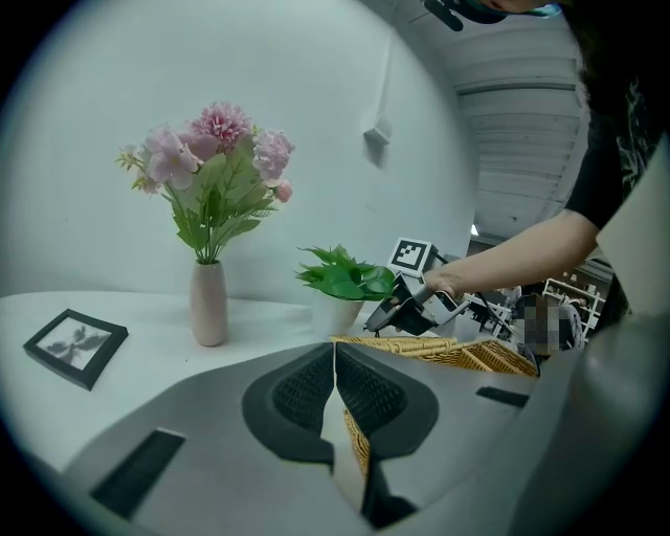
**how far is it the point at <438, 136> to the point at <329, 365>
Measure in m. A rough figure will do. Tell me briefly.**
distance from the point at <438, 136> to the point at <329, 365> is roughly 1.24 m

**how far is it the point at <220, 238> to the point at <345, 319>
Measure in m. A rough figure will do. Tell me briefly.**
distance from the point at <220, 238> to the point at <345, 319> is roughly 0.25 m

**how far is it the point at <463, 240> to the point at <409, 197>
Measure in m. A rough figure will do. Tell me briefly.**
distance from the point at <463, 240> to the point at <409, 197> is roughly 1.35 m

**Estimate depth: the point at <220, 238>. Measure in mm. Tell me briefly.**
From the lens, the point at <220, 238> is about 184 mm away.

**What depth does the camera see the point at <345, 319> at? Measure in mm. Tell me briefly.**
From where the picture was taken, the point at <345, 319> is about 301 mm away.

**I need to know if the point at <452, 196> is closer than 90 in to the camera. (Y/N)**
Y.

